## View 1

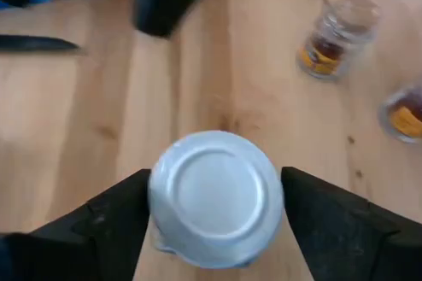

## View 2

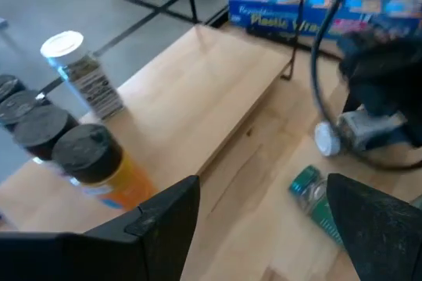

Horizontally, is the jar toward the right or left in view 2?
left
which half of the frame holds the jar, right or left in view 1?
right
